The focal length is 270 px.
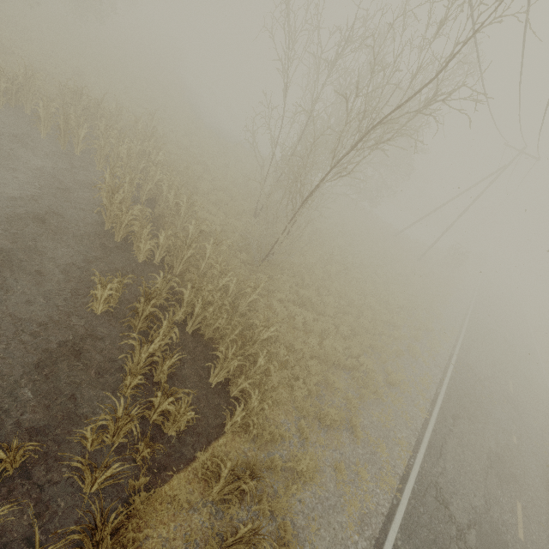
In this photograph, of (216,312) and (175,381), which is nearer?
(175,381)

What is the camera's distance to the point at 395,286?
19.6 m

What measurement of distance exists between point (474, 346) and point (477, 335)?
7.82ft

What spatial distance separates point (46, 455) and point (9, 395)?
4.72 feet

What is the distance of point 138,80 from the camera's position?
22.4m

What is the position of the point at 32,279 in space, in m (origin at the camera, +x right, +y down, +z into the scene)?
(-6.41, 0.12, 7.26)

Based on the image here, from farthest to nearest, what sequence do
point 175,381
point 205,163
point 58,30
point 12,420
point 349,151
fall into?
point 58,30, point 205,163, point 349,151, point 175,381, point 12,420

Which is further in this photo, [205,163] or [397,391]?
[205,163]

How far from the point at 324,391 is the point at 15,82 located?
57.6 feet

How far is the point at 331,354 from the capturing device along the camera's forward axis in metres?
10.4

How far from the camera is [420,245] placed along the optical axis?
1361 inches

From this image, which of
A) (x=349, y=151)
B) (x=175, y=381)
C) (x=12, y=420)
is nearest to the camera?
(x=12, y=420)

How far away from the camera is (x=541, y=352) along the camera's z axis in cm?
2756

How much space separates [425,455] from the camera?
9422 mm

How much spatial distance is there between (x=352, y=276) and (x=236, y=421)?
41.0 ft

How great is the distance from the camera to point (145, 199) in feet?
39.2

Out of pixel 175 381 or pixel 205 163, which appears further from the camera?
pixel 205 163

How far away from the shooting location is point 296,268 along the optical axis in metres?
14.0

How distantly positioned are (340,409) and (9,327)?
9.33 m

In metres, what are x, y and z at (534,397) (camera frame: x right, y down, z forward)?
(17.04, 8.06, 17.97)

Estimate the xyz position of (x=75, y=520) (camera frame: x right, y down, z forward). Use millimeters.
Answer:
(-3428, 4242, 4738)
